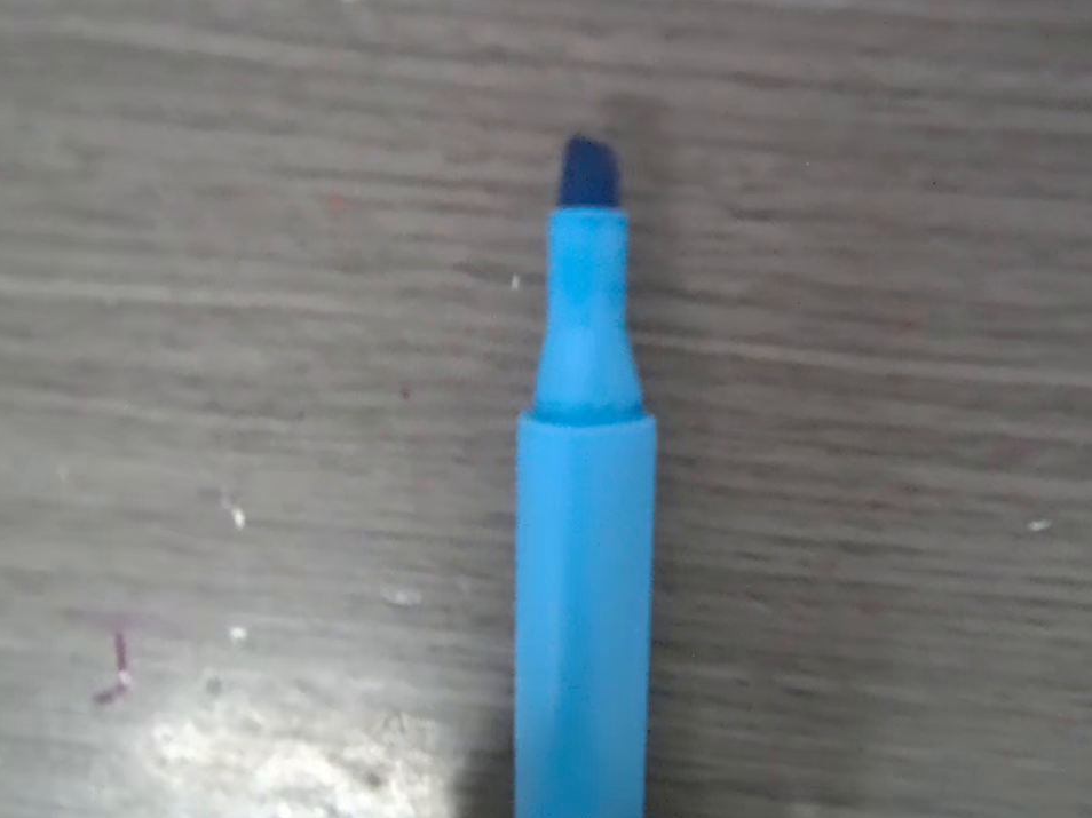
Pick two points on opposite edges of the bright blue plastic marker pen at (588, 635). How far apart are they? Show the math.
Actual size: about 1.4 cm
Opposite edges: (516, 633), (649, 637)
Size in pixels = sqrt((649 - 516)^2 + (637 - 633)^2) = 133 px
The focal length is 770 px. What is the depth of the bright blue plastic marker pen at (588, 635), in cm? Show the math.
Distance from the camera = focal length * actual size / size in pixels = 770 * 1.4 / 133 = 8.1 cm
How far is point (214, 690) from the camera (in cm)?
9.9
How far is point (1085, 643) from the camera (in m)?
0.09
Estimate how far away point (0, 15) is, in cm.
8.5
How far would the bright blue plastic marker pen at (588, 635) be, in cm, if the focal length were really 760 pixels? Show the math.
Distance from the camera = focal length * actual size / size in pixels = 760 * 1.4 / 133 = 8.0 cm
